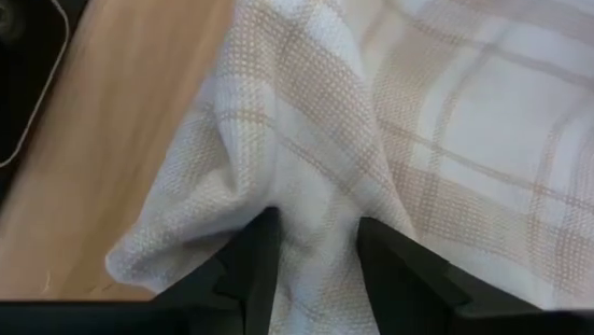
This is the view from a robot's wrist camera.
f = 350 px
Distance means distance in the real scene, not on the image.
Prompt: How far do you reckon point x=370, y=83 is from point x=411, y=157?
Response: 0.029 m

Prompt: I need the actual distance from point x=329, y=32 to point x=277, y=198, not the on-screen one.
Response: 0.054 m

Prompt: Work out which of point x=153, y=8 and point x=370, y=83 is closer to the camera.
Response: Point x=153, y=8

